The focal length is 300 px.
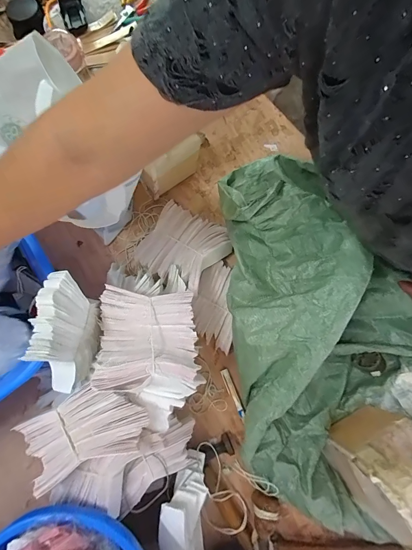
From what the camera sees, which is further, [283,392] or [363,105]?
[283,392]

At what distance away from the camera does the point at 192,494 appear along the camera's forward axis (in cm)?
47.7

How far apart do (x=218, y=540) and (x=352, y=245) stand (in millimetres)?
532

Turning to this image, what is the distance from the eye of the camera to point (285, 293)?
53.7cm

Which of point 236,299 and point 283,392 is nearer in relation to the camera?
point 283,392

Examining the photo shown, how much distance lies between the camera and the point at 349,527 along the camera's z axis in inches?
20.65

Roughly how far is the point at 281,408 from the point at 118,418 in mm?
238

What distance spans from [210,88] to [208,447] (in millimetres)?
561

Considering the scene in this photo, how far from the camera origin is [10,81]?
0.356 metres

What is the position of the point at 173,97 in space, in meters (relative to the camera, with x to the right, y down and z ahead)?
(-0.023, -0.128, 0.203)

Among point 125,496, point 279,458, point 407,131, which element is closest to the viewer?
point 407,131

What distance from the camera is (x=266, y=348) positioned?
1.616ft

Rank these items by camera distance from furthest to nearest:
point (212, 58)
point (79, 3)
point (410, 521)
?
point (79, 3) → point (410, 521) → point (212, 58)

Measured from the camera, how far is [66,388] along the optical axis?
17.10 inches

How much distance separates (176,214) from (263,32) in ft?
1.460

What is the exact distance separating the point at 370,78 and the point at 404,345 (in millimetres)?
494

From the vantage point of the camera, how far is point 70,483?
426 millimetres

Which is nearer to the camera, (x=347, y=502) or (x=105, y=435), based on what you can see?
(x=105, y=435)

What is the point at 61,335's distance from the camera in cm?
37.7

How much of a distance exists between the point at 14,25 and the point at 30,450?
1052mm

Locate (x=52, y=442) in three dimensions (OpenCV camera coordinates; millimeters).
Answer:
(-200, 214, 397)

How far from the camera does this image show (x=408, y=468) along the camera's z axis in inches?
16.91

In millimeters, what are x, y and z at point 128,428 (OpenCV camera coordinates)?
(-104, 198, 408)
